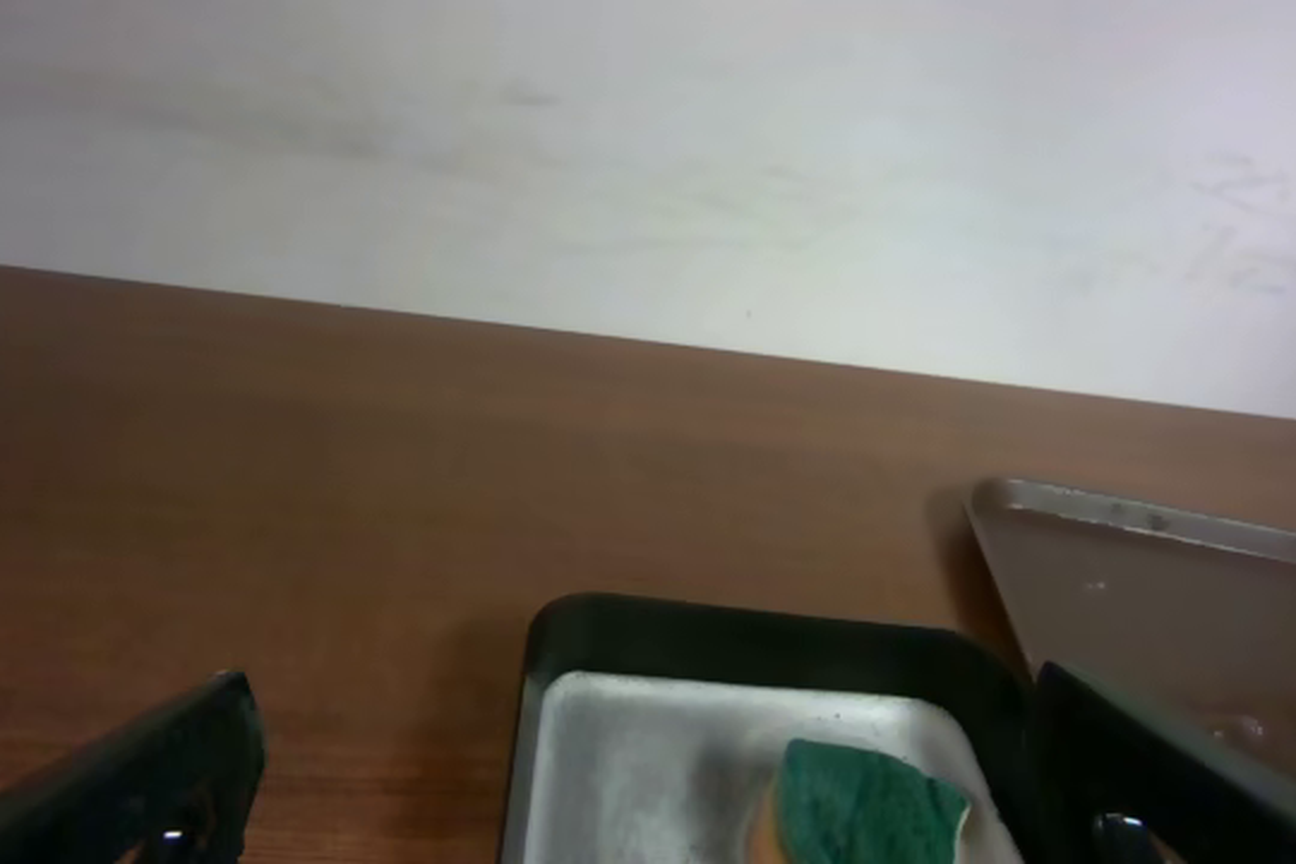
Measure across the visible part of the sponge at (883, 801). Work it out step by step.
Actual size ≈ 6.4 cm
Edges: (778, 801), (968, 801)
Size in the image = 968 - 778 = 190 px
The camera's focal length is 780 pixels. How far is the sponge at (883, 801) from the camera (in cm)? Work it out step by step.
Distance = focal length · actual size / size in the image = 780 · 6.4 / 190 = 26.3 cm
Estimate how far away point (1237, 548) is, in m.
0.49
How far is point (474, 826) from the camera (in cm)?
25.6
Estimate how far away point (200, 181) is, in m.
0.55
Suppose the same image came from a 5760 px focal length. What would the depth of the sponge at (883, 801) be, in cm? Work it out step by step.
Distance = focal length · actual size / size in the image = 5760 · 6.4 / 190 = 194.0 cm
